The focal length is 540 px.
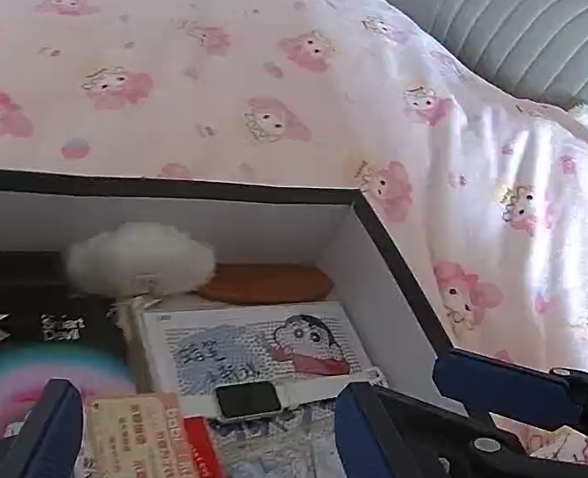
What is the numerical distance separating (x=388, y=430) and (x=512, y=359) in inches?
16.38

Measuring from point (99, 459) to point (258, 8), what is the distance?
0.696 m

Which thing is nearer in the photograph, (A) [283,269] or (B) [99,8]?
(A) [283,269]

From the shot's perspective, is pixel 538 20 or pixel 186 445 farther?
pixel 538 20

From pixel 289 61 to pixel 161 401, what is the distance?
1.707 ft

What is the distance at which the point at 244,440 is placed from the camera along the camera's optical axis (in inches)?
12.11

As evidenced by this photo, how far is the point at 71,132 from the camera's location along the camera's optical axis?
460 millimetres

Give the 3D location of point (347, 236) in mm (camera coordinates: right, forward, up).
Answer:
(44, 435, 2)

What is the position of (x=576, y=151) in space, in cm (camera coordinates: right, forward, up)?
(37.1, 62.8, 11.3)

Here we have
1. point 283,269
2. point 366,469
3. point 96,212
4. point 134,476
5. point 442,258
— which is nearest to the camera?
point 366,469

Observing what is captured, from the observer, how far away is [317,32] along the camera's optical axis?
73.1 cm

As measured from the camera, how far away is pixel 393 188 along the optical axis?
0.593 meters

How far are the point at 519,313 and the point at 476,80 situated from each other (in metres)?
0.483

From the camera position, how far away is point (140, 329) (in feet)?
1.078

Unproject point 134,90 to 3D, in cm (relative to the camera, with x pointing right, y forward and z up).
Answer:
(-16.6, 54.1, 15.9)

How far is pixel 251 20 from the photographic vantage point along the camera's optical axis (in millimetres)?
737

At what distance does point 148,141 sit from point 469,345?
35.7 centimetres

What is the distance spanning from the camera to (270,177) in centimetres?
53.0

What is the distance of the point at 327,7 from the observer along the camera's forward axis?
800mm

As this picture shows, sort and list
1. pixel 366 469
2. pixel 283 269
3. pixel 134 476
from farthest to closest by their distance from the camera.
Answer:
pixel 283 269 > pixel 134 476 > pixel 366 469

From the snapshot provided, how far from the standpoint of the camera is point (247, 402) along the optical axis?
314mm

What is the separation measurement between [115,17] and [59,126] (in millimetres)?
261

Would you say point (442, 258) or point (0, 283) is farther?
point (442, 258)
